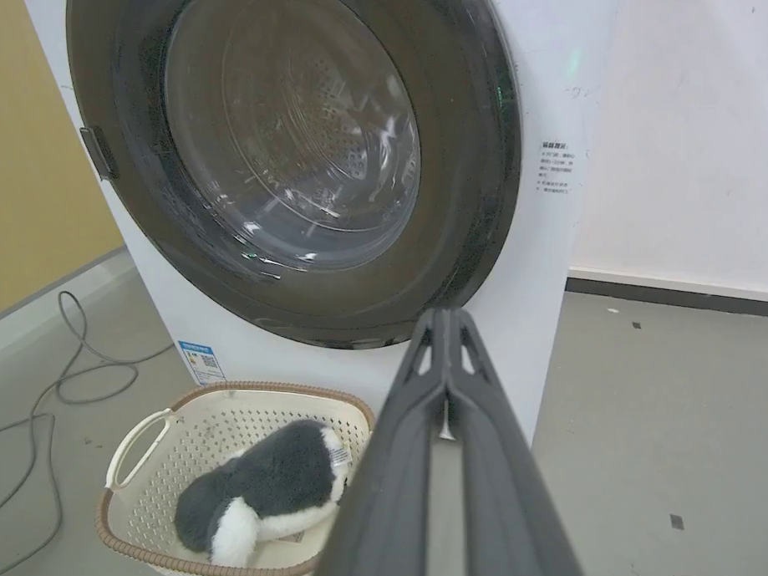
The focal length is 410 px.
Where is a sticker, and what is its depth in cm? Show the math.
Pixel: (557, 155)
Opposite edges: (552, 193), (559, 142)
Apparent size = sqrt((559 - 552)^2 + (193 - 142)^2) = 51 px
True size: about 4.5 cm
Distance from the camera = focal length * true size / apparent size = 410 * 4.5 / 51 = 36.2 cm
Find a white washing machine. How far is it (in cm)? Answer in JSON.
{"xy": [338, 143], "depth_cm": 45.7}
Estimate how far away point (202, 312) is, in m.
0.623
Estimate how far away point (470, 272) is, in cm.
40.8
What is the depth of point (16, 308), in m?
0.904
